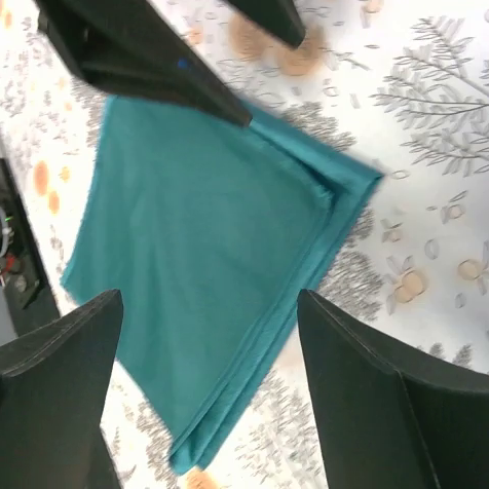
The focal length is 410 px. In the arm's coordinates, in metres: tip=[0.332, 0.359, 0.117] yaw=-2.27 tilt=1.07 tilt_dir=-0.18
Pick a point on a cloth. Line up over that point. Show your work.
Cloth: pixel (251, 209)
Where the gripper would land: (330, 281)
Error right in the image ~ -0.052 m
Error up in the image ~ 0.043 m
Image right, in the arm's axes = (cos(yaw), sin(yaw)) = (cos(-2.27), sin(-2.27)) = (-0.644, -0.765)
Image up, in the arm's axes = (-sin(yaw), cos(yaw)) = (0.765, -0.644)
Move = error right * image right + error up * image up = -0.052 * (-0.644, -0.765) + 0.043 * (0.765, -0.644) = (0.066, 0.012) m
Target = tip + move = (0.332, 0.359) + (0.066, 0.012) = (0.398, 0.371) m
Length of the move = sqrt(0.066**2 + 0.012**2) = 0.067 m
Lined up before the move (within 0.02 m)? 0.067 >= 0.02, so no
